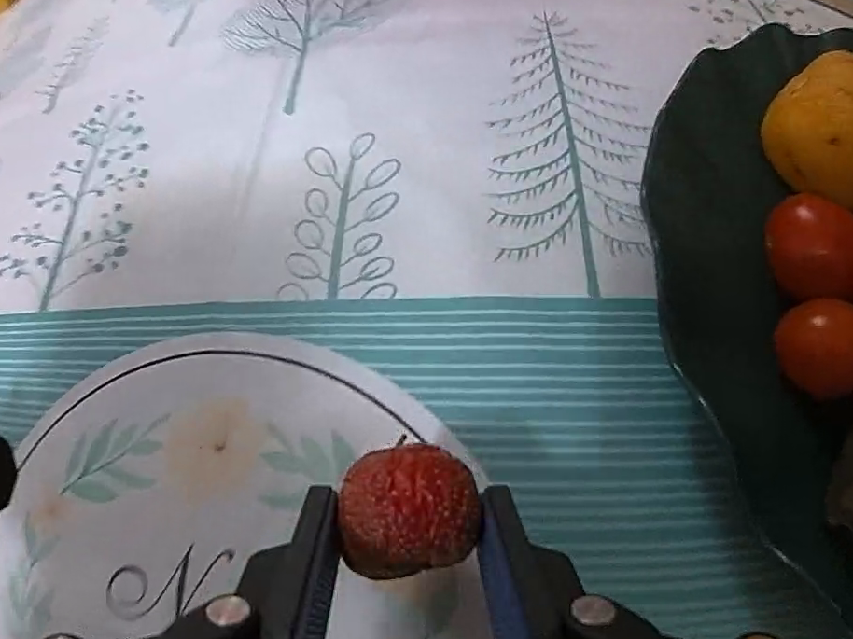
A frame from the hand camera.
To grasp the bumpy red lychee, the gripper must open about 2.8 centimetres.
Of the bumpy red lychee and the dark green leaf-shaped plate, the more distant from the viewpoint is the dark green leaf-shaped plate.
